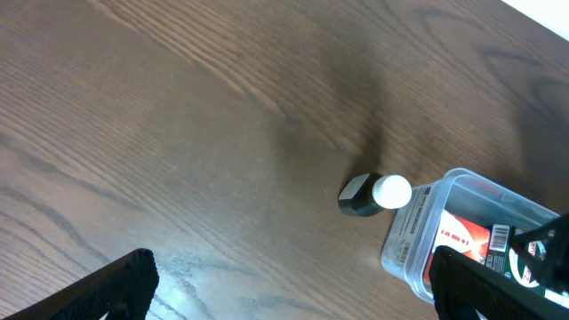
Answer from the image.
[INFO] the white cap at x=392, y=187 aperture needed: 3.3 centimetres
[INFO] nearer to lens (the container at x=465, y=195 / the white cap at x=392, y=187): the white cap
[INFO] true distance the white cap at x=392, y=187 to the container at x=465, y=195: 12.3 centimetres
